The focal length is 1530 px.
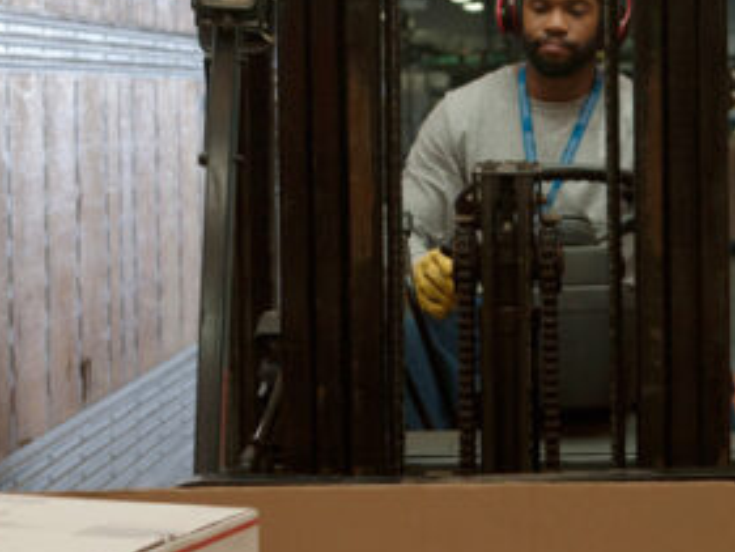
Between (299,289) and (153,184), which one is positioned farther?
(153,184)

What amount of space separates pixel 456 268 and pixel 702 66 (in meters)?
0.72

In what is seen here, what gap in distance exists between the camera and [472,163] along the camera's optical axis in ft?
14.2

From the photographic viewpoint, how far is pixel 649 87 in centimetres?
318

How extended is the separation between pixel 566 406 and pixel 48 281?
6.01 feet

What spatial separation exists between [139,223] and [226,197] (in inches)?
115

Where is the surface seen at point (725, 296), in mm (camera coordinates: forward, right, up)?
(3154, 746, -44)

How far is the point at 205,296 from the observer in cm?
328

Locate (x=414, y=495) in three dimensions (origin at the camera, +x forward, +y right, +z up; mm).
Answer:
(1842, 57, -262)

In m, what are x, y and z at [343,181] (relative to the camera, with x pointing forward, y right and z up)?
(3.29, -0.05, 0.20)

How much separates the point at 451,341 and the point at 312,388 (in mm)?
967

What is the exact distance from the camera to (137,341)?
605cm

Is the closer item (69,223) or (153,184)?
(69,223)

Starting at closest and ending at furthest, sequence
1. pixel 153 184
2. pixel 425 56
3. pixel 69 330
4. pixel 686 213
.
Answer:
1. pixel 686 213
2. pixel 69 330
3. pixel 153 184
4. pixel 425 56

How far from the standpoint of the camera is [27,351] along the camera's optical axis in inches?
187

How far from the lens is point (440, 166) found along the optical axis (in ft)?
14.5

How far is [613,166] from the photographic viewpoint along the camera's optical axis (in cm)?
336

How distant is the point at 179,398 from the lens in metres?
6.70

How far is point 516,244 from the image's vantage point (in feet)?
11.1

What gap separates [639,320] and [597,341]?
652mm

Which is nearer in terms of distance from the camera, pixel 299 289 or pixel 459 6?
pixel 299 289

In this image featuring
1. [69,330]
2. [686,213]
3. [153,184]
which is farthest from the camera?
[153,184]

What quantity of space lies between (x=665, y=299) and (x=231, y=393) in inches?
45.6
